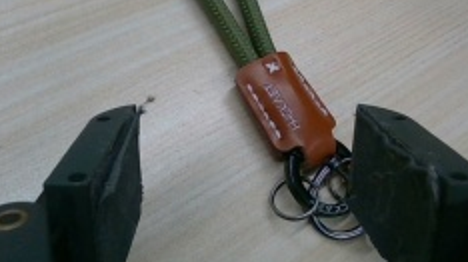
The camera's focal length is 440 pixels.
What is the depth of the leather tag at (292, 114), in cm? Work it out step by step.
True size: about 4.2 cm
Edge pixels: (259, 59), (321, 164)
Size in the image = sqrt((321 - 259)^2 + (164 - 59)^2) = 122 px
Depth = focal length * true size / size in the image = 440 * 4.2 / 122 = 15.1 cm
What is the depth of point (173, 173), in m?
0.14
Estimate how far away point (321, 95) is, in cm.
16.7
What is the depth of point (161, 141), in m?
0.14
